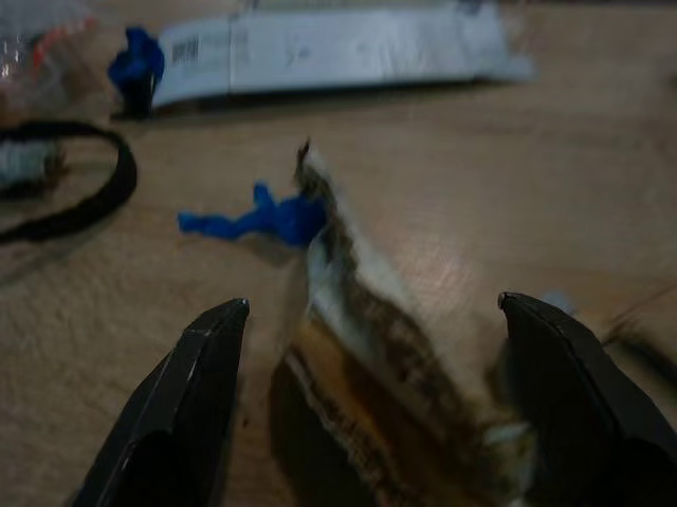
[request] the blue shred @ (259, 218) further than 200 millimeters from cam
[reply] no
[request] Tell me the distance between the camera and the crumpled brown-stained scrap @ (391, 358). I need it in millimetres. Reply in plain English.
[reply] The crumpled brown-stained scrap @ (391, 358) has a depth from the camera of 88 millimeters.
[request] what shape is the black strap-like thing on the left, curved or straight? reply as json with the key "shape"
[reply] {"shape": "curved"}
[request] Looking at this photo, would you say the point at (623, 402) is nearer to the camera than the point at (128, 107)?
[reply] yes
[request] How far does the blue shred @ (259, 218) sit from the crumpled brown-stained scrap @ (391, 358) in millimetres? Reply in plain English.
[reply] The real-world distance between the crumpled brown-stained scrap @ (391, 358) and the blue shred @ (259, 218) is approximately 71 millimeters.
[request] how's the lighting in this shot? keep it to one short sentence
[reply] it's quite dim and dark.
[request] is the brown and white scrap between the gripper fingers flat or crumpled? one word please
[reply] crumpled
